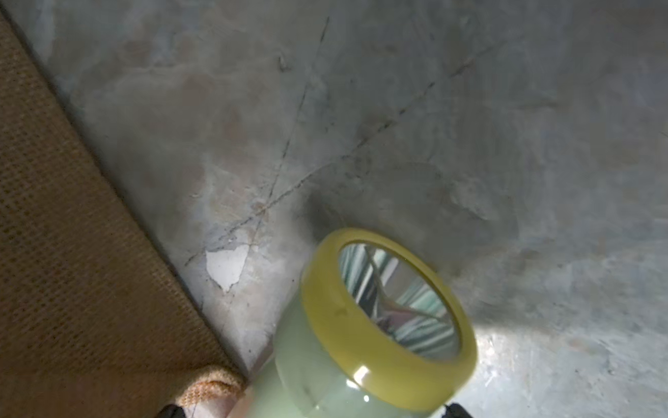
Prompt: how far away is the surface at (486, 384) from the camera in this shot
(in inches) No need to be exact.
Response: 4 inches.

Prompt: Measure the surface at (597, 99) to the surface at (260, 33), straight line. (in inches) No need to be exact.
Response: 3 inches.

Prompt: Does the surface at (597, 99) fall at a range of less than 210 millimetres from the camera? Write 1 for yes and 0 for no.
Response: 1

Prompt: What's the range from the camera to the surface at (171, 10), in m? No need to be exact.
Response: 0.10 metres.

